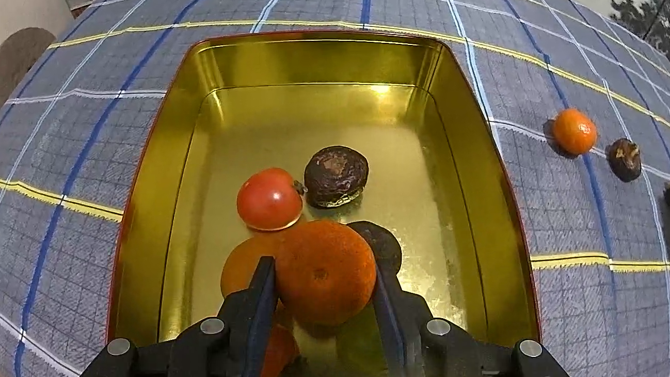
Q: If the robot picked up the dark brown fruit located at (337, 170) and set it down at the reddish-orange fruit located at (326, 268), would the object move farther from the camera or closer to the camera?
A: closer
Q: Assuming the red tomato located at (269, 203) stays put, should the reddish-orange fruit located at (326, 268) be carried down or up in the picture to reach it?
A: up
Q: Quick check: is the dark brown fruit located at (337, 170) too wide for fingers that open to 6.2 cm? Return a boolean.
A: false
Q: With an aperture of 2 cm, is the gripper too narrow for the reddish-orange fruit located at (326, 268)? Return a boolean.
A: true
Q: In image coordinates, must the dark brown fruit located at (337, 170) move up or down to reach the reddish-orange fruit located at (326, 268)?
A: down
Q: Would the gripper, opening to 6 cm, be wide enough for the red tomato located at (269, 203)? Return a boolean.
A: true
